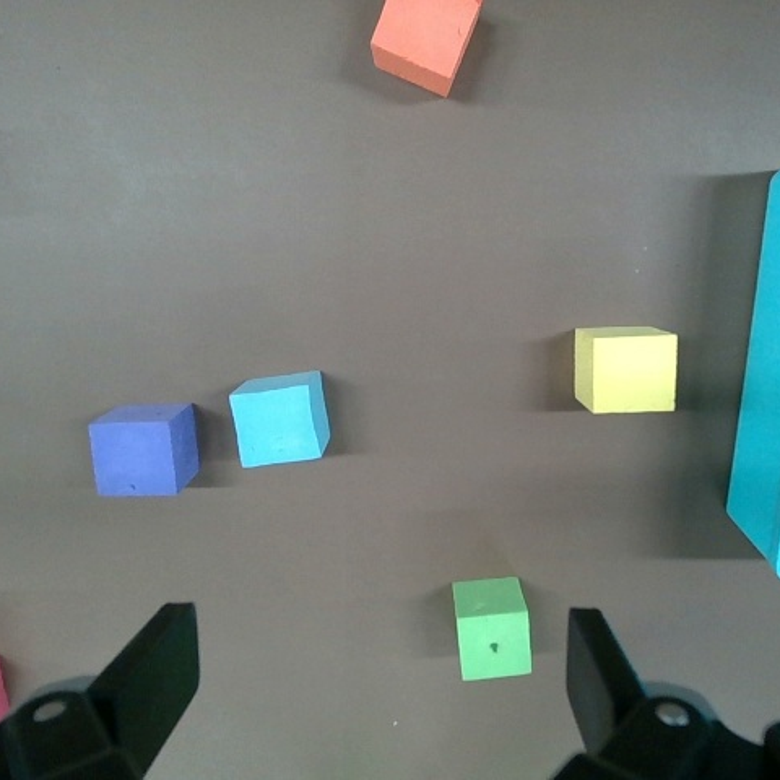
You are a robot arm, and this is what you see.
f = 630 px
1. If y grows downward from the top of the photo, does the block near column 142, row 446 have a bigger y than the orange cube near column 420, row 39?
yes
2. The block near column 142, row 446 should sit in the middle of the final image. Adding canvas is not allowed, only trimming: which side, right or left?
right
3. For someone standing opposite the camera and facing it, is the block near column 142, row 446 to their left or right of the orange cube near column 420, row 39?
right
